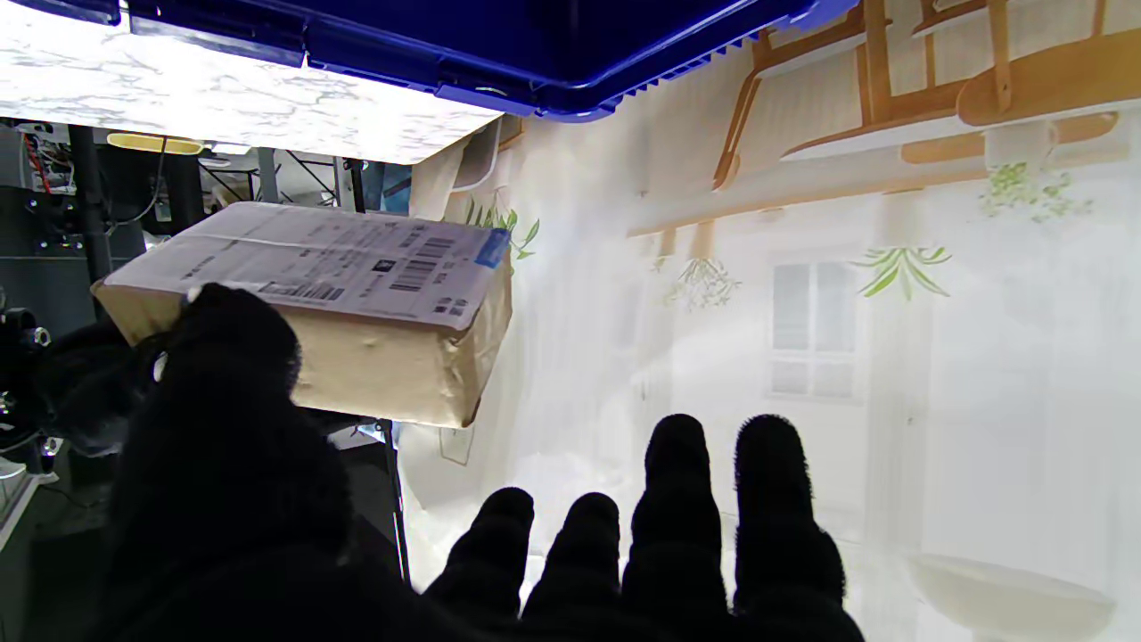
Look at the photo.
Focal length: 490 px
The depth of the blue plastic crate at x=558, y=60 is 12 in.
